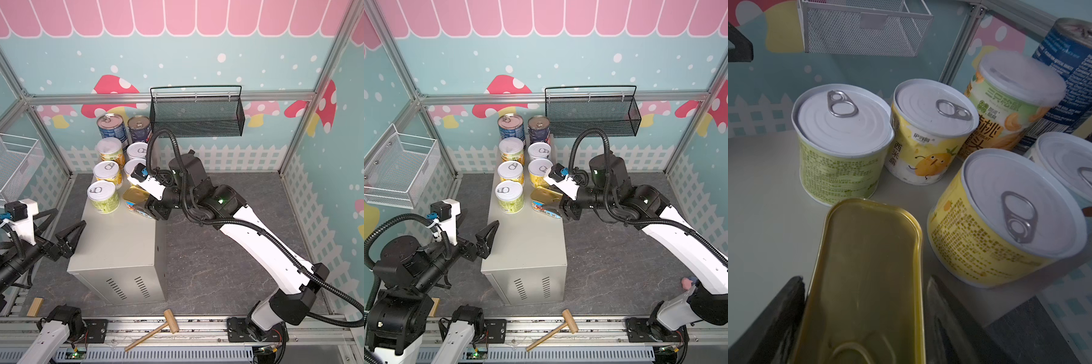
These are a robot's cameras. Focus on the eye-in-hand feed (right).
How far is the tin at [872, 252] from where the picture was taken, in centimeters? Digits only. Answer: 10.3
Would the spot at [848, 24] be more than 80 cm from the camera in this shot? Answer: No.
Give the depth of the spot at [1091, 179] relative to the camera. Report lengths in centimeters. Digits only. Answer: 18.3
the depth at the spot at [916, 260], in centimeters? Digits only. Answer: 10.9
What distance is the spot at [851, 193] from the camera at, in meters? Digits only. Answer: 0.155
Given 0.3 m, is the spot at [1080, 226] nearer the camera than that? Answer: Yes.
